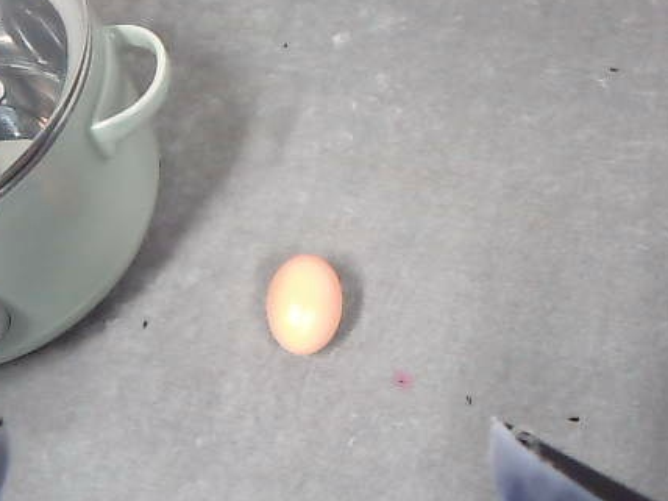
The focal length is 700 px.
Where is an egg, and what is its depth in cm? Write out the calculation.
Pixel: (306, 292)
Endpoints: (305, 255), (305, 353)
Size in pixels = 353 − 255 = 98 px
Real size ≈ 5.6 cm
Distance = focal length × real size ÷ size in pixels = 700 × 5.6 ÷ 98 = 40.0 cm
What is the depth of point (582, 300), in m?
0.40
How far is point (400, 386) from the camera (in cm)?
39.1
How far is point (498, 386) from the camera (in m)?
0.38
